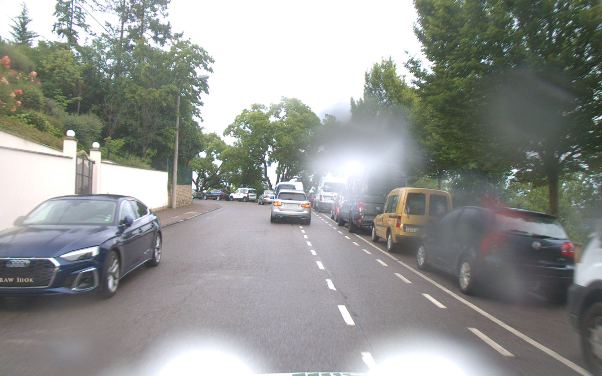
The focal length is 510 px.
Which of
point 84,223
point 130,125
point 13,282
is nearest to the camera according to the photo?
point 13,282

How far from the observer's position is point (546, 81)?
362 inches

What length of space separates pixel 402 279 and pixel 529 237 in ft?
8.67

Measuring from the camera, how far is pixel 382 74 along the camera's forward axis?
27016 mm

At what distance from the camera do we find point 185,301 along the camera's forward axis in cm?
702

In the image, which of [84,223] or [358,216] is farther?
[358,216]

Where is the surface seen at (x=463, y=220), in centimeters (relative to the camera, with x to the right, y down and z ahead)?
(295, 63, 947)

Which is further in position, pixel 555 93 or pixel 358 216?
pixel 358 216

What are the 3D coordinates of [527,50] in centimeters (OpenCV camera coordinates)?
(398, -231, 909)

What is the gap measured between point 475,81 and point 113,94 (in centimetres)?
2801

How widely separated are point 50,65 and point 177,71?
25.7 feet

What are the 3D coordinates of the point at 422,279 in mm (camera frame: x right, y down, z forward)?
(2208, 1703, 9560)

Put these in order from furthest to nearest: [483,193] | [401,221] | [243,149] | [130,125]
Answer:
[243,149], [130,125], [483,193], [401,221]

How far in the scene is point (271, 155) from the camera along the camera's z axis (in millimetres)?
66299

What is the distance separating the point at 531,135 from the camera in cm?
1051

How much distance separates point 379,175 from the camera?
747 inches

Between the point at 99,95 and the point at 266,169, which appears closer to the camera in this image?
the point at 99,95

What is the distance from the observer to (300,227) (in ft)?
66.2

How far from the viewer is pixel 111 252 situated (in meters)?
7.00

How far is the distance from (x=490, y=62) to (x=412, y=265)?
4568mm

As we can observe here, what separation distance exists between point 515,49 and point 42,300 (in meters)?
8.54

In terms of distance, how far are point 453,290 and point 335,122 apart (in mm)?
59530

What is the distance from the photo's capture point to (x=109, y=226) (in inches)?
307
